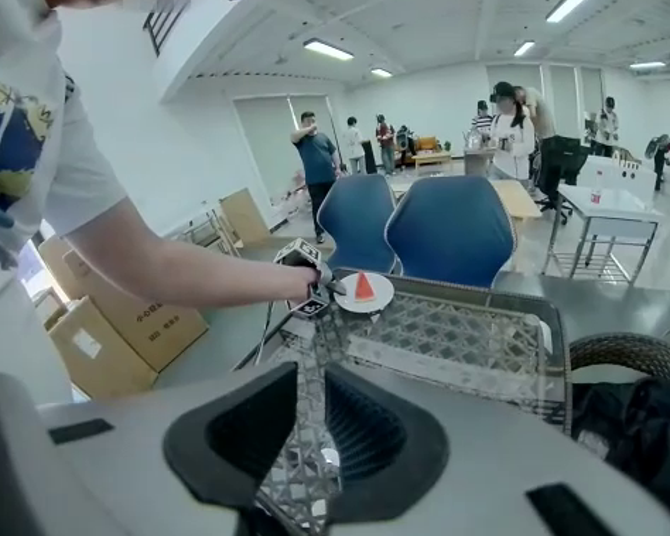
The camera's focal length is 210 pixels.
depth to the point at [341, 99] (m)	5.04
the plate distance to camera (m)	0.52
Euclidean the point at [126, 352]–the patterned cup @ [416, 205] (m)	Not in this picture
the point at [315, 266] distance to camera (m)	0.45
